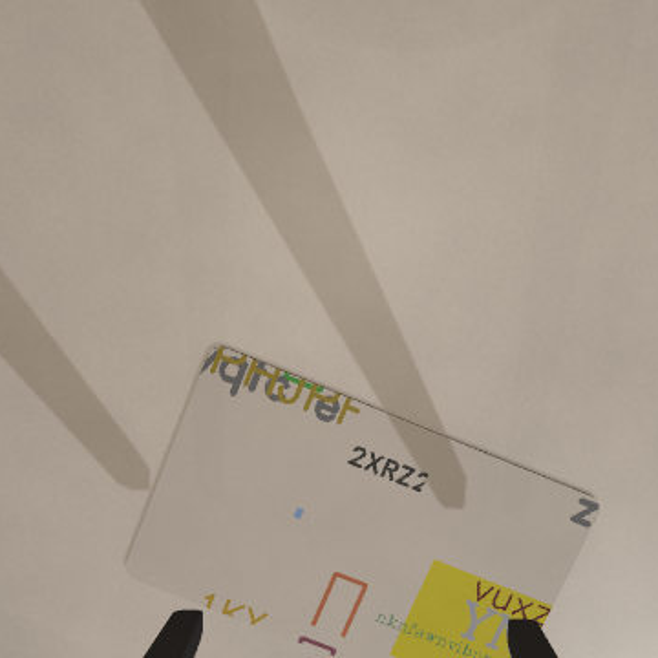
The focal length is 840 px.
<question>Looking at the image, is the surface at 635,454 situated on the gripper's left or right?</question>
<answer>Right.</answer>
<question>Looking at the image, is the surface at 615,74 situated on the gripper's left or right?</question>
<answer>Right.</answer>
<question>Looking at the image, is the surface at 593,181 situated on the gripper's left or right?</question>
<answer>Right.</answer>
